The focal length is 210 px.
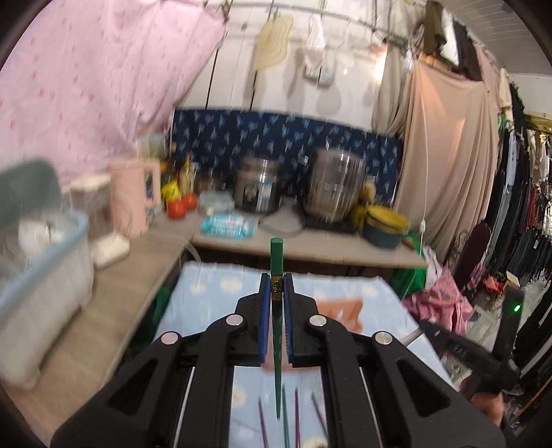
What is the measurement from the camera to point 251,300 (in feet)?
0.309

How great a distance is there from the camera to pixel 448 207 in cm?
109.4

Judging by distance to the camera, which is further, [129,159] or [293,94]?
[293,94]

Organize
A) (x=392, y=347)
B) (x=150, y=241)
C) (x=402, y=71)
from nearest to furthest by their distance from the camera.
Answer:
(x=392, y=347) < (x=150, y=241) < (x=402, y=71)

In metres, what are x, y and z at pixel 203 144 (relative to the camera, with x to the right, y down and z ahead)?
(-0.441, -0.480, 1.172)

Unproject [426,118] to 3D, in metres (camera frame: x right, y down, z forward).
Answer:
(0.938, -0.659, 0.954)

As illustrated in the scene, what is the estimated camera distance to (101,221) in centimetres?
45.8

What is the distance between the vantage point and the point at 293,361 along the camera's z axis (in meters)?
0.063

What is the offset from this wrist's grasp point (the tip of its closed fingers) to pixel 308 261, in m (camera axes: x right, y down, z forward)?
(0.127, 0.116, 0.694)

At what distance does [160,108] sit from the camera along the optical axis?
2.903 ft

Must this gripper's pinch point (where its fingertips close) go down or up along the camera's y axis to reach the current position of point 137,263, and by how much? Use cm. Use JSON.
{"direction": "down", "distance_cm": 7.5}

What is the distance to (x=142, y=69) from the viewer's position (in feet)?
2.091

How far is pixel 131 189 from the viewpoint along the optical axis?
0.551 meters

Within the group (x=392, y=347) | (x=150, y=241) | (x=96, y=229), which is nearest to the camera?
(x=392, y=347)

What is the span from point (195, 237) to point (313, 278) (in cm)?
44.3

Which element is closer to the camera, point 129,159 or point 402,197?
point 129,159

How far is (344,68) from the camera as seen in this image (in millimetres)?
1083

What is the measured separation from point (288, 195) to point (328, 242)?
0.544m

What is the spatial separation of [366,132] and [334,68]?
0.488 m

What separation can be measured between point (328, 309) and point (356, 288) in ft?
1.096

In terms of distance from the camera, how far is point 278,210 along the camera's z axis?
3.760ft

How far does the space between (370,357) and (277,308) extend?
0.217ft

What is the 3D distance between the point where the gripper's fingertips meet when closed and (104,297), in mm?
471

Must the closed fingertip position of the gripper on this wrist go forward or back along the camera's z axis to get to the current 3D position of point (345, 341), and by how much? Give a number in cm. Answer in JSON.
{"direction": "back", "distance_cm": 6.9}

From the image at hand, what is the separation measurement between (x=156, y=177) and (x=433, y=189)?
1515 millimetres

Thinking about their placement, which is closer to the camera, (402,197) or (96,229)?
(96,229)

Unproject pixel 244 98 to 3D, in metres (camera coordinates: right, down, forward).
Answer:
(-0.200, -0.780, 1.152)
